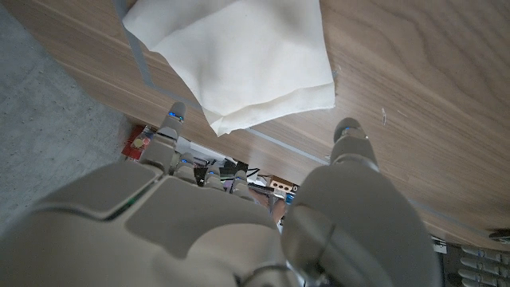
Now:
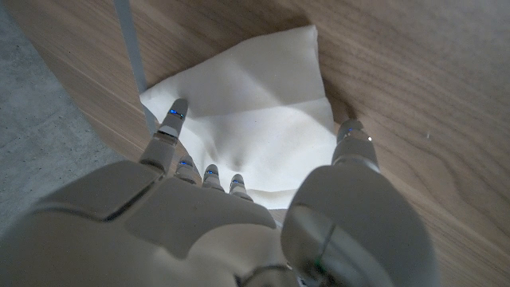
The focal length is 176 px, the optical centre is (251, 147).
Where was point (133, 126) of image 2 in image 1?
[121, 66]
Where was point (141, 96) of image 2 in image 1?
[124, 20]
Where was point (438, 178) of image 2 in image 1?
[410, 45]
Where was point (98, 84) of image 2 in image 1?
[71, 18]
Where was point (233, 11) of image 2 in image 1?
out of view
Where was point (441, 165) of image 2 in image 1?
[413, 29]
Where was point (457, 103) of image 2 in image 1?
out of view
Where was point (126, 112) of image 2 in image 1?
[109, 49]
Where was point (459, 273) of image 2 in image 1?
[425, 144]
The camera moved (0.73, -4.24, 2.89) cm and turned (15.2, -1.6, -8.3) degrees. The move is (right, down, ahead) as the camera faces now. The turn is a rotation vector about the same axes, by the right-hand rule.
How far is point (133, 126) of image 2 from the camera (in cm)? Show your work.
Match in image 1: (121, 66)
Lens distortion: small, but non-square pixels can throw off triangulation
Depth ≈ 33.2 cm
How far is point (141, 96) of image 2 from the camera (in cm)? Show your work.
Match in image 1: (124, 20)
Lens distortion: small, but non-square pixels can throw off triangulation
Depth ≈ 21.6 cm
